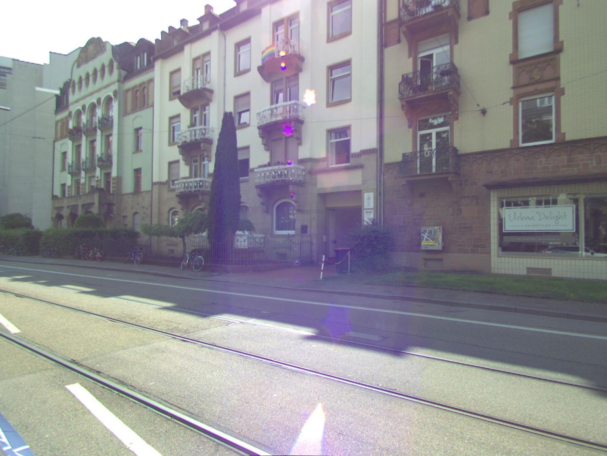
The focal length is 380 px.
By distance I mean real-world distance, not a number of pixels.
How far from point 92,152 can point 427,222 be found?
33614 mm

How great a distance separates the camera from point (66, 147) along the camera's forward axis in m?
40.7

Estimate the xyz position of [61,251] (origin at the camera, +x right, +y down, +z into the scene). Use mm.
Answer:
(-17292, 1617, 26445)

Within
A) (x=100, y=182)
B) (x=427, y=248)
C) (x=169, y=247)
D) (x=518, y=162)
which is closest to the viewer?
(x=518, y=162)

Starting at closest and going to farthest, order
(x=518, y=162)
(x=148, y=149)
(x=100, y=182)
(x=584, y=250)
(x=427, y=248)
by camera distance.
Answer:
(x=584, y=250)
(x=518, y=162)
(x=427, y=248)
(x=148, y=149)
(x=100, y=182)

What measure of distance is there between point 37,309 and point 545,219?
54.7ft

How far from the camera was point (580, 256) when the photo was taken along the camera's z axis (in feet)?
46.8

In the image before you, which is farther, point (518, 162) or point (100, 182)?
point (100, 182)

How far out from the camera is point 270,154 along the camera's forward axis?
22.9 m

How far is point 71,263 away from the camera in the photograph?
22579 millimetres

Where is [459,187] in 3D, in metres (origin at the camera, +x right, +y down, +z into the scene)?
(6.82, -1.70, 16.79)

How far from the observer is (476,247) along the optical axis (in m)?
16.3

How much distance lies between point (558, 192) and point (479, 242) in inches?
131

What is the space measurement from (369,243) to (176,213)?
18.4 m

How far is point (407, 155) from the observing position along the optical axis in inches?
716

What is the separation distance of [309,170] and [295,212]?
2.44 meters

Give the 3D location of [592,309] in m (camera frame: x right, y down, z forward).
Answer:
(6.57, 1.80, 8.85)

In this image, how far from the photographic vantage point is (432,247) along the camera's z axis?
56.1 feet

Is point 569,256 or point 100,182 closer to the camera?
point 569,256

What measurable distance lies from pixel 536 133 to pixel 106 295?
21033mm

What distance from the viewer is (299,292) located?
11.8 m

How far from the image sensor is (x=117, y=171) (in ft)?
109
